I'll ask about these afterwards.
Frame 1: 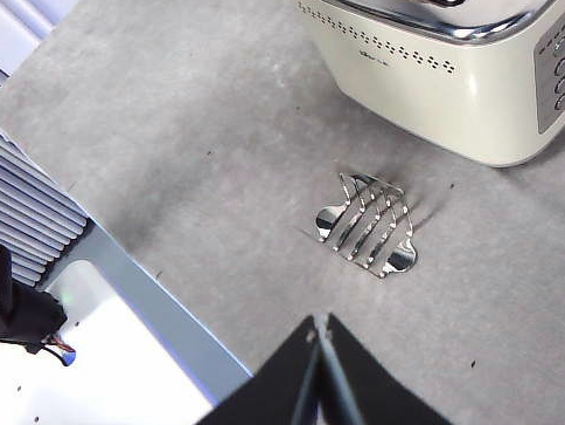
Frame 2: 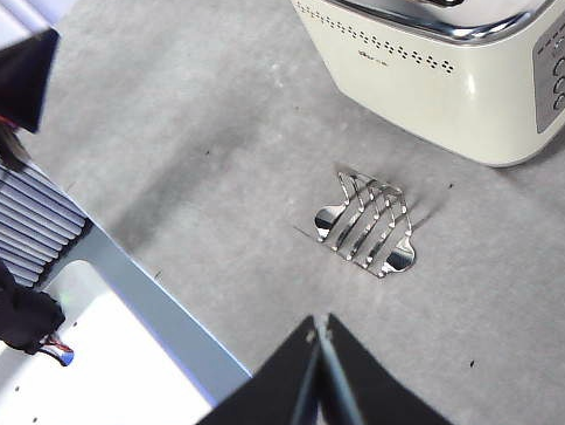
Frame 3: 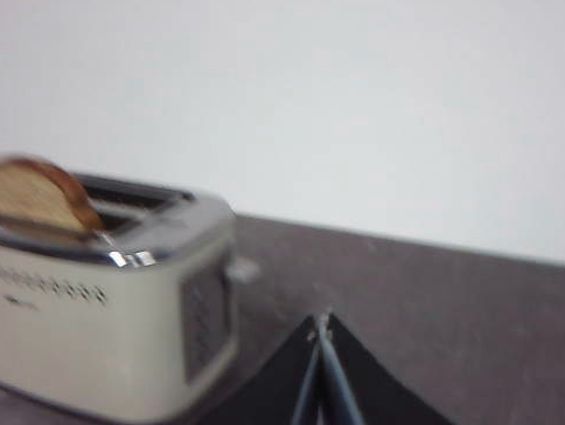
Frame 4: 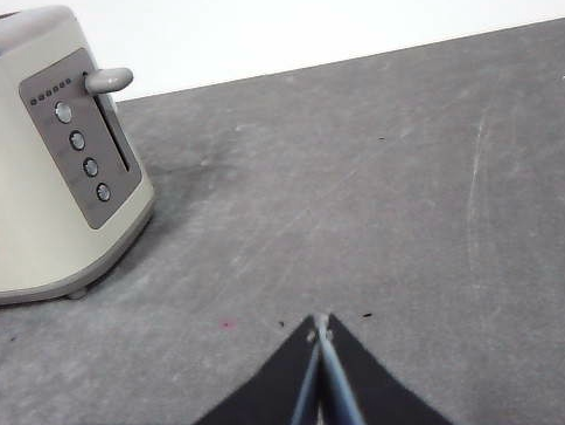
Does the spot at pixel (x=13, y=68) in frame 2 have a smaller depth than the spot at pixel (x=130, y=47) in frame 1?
yes
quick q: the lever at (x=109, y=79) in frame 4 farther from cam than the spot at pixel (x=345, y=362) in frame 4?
yes
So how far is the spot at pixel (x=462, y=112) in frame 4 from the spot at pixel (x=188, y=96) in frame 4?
roughly 41.8 centimetres
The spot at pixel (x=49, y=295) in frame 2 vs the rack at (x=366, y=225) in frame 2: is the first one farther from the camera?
yes
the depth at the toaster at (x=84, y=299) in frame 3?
roughly 40.8 centimetres
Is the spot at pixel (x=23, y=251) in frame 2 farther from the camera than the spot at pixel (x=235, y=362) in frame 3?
yes
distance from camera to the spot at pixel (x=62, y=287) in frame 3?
roughly 41.2 centimetres
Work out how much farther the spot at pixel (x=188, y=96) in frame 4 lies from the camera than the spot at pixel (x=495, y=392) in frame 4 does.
roughly 53.8 centimetres
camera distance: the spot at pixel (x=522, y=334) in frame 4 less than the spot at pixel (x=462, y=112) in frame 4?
yes
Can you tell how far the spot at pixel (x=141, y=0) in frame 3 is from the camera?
roughly 81.6 centimetres
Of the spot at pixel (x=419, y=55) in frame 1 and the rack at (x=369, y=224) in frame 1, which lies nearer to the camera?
the spot at pixel (x=419, y=55) in frame 1
